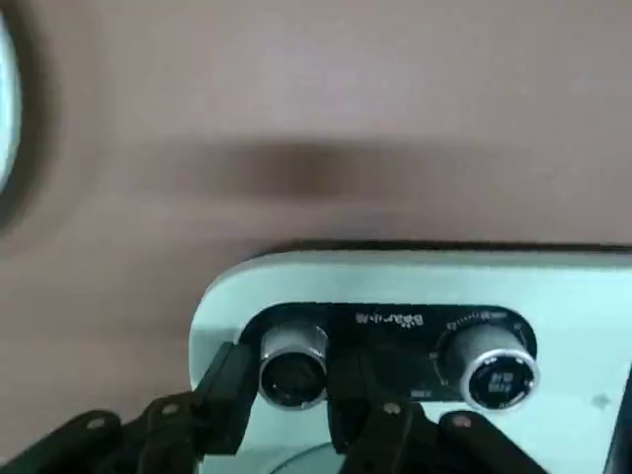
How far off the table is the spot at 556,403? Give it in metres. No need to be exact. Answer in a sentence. It's 0.05 metres up.
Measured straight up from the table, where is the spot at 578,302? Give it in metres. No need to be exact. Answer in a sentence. It's 0.05 metres up.
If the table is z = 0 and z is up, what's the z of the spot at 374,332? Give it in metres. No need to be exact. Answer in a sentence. It's 0.05 metres up.
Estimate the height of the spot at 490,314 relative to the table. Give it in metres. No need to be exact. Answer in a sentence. Its height is 0.05 metres.
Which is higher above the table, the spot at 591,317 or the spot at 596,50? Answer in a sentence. The spot at 591,317 is higher.
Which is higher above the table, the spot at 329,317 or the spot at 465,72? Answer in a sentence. It's the spot at 329,317.
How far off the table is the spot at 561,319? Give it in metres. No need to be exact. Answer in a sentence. Its height is 0.05 metres.
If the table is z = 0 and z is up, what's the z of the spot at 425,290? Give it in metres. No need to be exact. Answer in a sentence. Its height is 0.05 metres.
